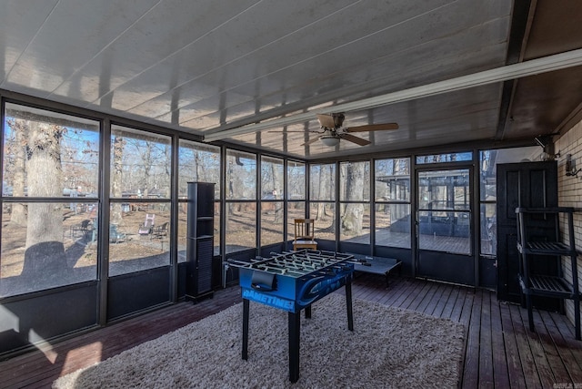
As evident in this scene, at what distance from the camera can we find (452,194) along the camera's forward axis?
17.3 ft

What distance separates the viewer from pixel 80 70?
7.58ft

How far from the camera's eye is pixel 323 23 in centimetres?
167

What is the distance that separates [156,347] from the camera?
290 centimetres

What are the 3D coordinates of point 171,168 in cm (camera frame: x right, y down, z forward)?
(-183, -39, 426)

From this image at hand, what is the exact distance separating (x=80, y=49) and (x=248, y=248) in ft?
13.8

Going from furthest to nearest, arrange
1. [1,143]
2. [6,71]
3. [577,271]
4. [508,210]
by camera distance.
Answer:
[508,210] > [577,271] > [1,143] > [6,71]

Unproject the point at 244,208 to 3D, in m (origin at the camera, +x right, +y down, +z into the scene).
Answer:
(-0.92, 0.27, 5.49)

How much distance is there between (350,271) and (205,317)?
199 centimetres

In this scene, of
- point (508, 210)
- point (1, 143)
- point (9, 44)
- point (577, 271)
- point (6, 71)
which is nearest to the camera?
point (9, 44)

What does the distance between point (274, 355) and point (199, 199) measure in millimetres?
2487

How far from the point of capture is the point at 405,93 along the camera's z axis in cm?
253

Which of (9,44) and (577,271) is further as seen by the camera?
(577,271)

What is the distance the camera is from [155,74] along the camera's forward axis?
2373 mm

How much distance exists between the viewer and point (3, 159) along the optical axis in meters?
2.80

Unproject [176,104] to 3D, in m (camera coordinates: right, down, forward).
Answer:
(-1.28, -1.01, 3.13)

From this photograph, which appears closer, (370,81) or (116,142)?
(370,81)

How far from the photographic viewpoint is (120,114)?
11.5ft

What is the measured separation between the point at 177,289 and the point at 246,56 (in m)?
3.57

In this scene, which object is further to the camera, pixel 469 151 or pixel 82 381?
pixel 469 151

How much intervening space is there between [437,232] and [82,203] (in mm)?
5782

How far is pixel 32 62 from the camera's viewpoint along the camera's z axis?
218cm

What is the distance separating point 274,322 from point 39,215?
9.60 feet
